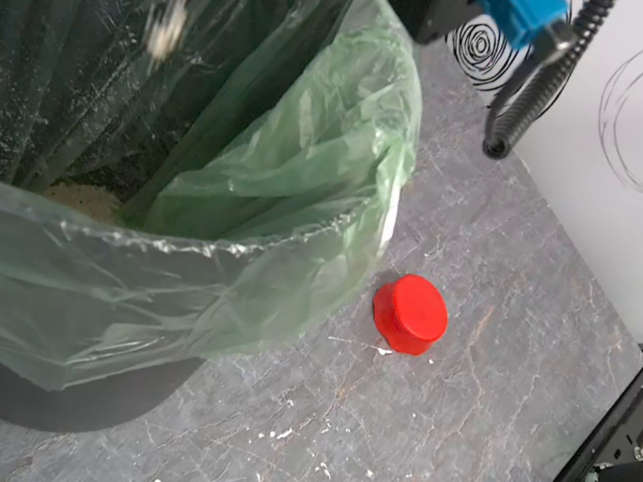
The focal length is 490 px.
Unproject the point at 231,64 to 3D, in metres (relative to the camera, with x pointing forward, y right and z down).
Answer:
(0.262, -0.047, -0.086)

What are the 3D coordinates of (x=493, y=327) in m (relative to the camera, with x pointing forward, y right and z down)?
(0.535, 0.194, 0.092)

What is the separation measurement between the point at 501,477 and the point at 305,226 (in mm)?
409

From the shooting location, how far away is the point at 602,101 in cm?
68.3

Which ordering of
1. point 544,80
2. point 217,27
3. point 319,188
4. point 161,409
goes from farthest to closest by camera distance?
1. point 161,409
2. point 217,27
3. point 319,188
4. point 544,80

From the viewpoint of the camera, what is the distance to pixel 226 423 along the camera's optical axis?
0.35 metres

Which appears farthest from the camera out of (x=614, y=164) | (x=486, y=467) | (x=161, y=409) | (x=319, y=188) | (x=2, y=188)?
(x=614, y=164)

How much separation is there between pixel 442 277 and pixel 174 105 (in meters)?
0.35

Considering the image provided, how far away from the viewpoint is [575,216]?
740 millimetres

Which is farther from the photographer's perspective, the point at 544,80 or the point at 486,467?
the point at 486,467

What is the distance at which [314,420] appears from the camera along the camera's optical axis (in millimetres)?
387

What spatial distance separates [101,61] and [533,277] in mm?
539

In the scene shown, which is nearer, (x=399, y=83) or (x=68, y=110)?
(x=399, y=83)

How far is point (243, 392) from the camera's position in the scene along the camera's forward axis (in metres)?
0.37

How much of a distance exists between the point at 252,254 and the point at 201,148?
178 mm

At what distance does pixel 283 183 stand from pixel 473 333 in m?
0.40

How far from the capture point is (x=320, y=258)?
0.492 feet

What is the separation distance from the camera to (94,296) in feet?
0.41

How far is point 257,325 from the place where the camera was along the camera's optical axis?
173 mm

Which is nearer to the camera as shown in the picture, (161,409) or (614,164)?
(161,409)

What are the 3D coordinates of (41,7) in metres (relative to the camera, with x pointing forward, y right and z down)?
(0.234, -0.128, -0.100)

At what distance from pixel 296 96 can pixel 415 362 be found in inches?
12.27

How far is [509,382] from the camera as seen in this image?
50.9 cm
